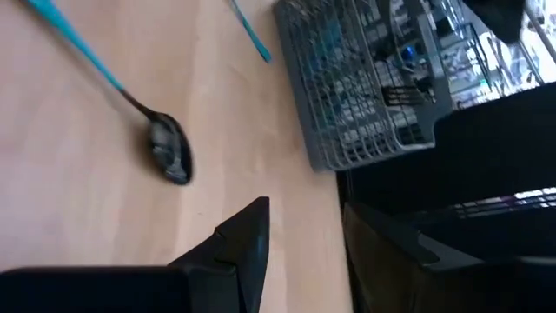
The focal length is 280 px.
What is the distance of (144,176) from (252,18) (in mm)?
302

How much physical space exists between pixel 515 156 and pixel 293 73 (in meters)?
1.14

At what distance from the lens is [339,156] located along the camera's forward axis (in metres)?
0.41

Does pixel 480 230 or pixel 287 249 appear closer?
pixel 287 249

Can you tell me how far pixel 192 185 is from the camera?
25.0 centimetres

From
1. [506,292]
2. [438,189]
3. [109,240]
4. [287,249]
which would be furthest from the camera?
[438,189]

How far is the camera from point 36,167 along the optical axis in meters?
0.16

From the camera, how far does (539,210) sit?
3.384 ft

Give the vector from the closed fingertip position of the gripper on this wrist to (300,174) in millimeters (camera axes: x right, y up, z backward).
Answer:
(19, -6, -294)

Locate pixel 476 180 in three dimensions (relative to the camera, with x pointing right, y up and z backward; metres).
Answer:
(0.827, -0.097, -1.173)

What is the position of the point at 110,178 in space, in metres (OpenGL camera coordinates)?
(-0.118, -0.015, -0.196)

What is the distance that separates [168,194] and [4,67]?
4.99 inches

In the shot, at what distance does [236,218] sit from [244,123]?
0.26 m

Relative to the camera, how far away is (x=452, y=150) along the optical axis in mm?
1277

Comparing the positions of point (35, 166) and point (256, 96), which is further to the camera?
point (256, 96)

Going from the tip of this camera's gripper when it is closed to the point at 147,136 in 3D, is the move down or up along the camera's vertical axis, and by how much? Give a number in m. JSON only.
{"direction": "up", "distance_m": 0.035}

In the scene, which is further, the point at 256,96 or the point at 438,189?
the point at 438,189

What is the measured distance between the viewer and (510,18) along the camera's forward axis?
11.80 inches

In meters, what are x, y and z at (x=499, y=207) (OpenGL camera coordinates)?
(0.870, -0.198, -1.101)

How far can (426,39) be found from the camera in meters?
0.41

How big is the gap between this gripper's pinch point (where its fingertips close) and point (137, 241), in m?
0.15

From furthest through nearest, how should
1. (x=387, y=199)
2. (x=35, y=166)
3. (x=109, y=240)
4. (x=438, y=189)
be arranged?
1. (x=387, y=199)
2. (x=438, y=189)
3. (x=109, y=240)
4. (x=35, y=166)

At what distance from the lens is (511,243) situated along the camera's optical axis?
106.8 cm

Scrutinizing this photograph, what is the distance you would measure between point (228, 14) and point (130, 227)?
296mm

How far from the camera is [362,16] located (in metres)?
0.46

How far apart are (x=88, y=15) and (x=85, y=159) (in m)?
0.12

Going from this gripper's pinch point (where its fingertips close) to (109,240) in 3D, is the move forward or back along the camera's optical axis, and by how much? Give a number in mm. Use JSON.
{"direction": "forward", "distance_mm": 76}
